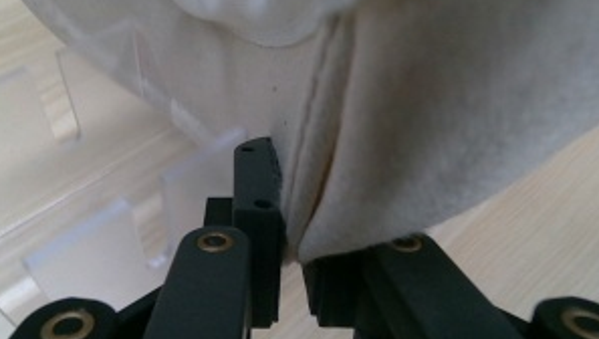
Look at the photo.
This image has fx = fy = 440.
Query: Can you tell me whether the spot at (261,118) or the spot at (23,47) is closer to the camera?
Result: It looks like the spot at (261,118) is nearer.
Query: Does the spot at (160,25) sit beyond the 9.9 centimeters mark from the camera?
Result: Yes.
Query: I want to know how far the spot at (503,194) is from the camera.
Result: 21.1 centimeters, roughly.
Query: How far away does the spot at (505,39) sit from the point where this was shot?
Result: 5.8 centimeters, roughly.
Query: The spot at (126,241) or the spot at (579,220): which one is nearer the camera?
Result: Should be the spot at (126,241).
Query: Tell me how far it is between the spot at (503,194) and the spot at (126,241).
Result: 17.4 centimeters
